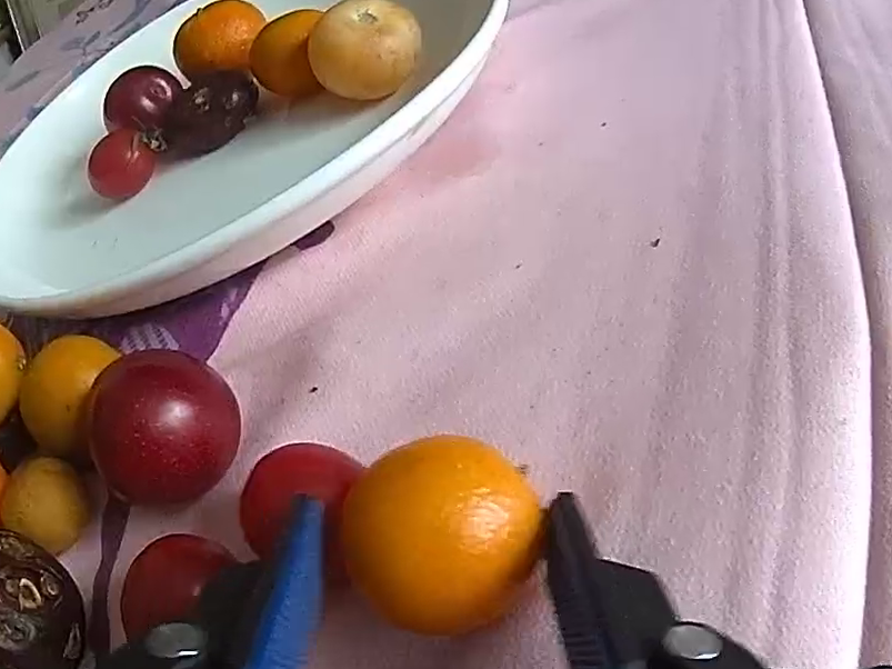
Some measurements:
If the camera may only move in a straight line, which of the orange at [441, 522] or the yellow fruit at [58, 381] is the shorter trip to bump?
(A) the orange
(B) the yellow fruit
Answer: A
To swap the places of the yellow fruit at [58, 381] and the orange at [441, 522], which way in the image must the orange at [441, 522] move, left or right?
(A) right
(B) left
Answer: B
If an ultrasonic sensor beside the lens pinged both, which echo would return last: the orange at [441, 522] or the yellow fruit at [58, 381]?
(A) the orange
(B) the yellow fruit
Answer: B
